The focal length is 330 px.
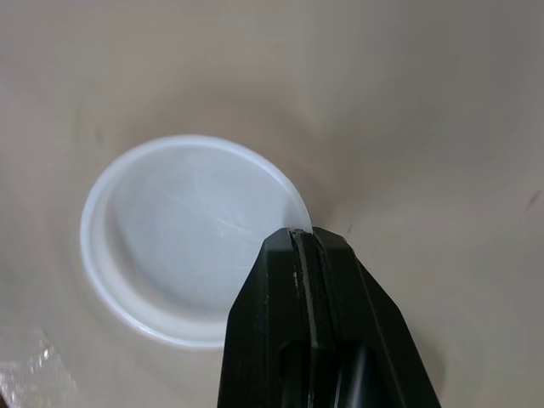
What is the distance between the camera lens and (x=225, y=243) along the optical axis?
0.108 m

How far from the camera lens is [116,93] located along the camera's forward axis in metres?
0.101

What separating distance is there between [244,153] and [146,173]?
0.030 meters

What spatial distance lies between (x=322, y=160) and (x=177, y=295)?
0.065 m

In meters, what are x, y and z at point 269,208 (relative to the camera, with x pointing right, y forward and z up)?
(-0.002, 0.101, -0.001)

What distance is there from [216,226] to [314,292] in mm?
50

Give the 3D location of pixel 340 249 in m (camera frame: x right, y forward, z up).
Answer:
(0.014, 0.073, -0.010)

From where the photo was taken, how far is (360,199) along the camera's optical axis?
107 mm

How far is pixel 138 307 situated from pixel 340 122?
0.088m

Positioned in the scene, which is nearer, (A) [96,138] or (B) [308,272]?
(B) [308,272]

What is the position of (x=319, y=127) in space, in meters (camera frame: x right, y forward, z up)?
(0.014, 0.102, 0.024)

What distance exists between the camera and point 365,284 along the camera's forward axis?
66 millimetres

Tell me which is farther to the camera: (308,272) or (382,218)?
(382,218)

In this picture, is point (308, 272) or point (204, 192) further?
point (204, 192)

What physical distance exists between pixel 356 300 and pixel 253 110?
6.5 centimetres

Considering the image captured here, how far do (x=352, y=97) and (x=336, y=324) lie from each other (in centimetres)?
6.9

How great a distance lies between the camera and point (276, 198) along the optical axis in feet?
0.326

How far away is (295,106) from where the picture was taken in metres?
0.101

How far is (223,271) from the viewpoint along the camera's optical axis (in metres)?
0.110

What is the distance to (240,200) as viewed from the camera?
10.1cm

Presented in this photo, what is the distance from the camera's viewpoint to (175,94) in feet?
0.330
